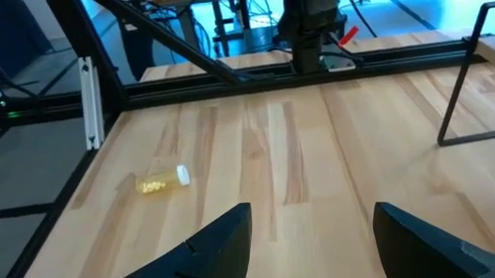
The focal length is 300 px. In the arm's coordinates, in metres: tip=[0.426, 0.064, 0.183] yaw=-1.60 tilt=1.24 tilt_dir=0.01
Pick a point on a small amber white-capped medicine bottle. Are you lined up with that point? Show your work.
Small amber white-capped medicine bottle: pixel (171, 178)
Where the gripper would land, going straight down: below the image
Error right in the image ~ -0.189 m
Error up in the image ~ 0.223 m
Image right, in the arm's axes = (cos(yaw), sin(yaw)) = (cos(-1.60), sin(-1.60)) = (-0.029, -1.000)
Image up, in the arm's axes = (-sin(yaw), cos(yaw)) = (1.000, -0.029)
Move = error right * image right + error up * image up = -0.189 * (-0.029, -1.000) + 0.223 * (1.000, -0.029) = (0.228, 0.183) m
Target = tip + move = (0.426, 0.064) + (0.228, 0.183) = (0.654, 0.247) m
Length of the move = sqrt(0.228**2 + 0.183**2) = 0.292 m
Lined up (within 0.02 m)? 0.292 >= 0.02, so no
